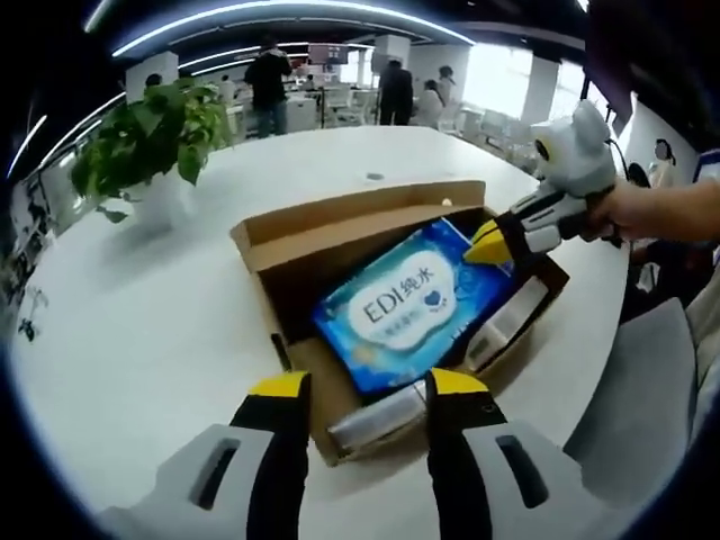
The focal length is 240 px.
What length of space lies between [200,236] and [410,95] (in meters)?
3.168

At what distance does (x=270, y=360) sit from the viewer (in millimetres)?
214

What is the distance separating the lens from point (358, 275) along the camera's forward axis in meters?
0.233

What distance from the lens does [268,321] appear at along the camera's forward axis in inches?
5.86

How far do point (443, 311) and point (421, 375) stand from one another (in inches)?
2.41

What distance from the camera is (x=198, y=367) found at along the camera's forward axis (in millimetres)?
192

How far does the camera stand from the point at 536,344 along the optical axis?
239 millimetres

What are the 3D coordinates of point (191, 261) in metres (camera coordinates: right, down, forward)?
(-0.282, -0.010, 0.302)

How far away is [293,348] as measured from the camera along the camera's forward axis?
0.224 metres

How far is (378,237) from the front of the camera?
229 mm

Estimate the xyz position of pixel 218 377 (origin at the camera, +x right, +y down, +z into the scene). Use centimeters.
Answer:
(-15.5, 11.3, 19.0)

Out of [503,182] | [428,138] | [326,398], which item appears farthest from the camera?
[428,138]

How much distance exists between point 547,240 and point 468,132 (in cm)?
489.3

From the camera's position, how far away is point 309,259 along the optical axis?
0.665 ft

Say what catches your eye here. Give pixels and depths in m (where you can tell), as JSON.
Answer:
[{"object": "shoe box", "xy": [296, 338], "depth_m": 0.232}, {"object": "white round table", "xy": [134, 327]}, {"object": "silver cylinder", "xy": [377, 417], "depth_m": 0.158}]

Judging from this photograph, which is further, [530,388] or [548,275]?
[548,275]

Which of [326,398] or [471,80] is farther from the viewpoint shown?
[471,80]

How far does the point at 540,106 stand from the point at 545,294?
521.5 cm
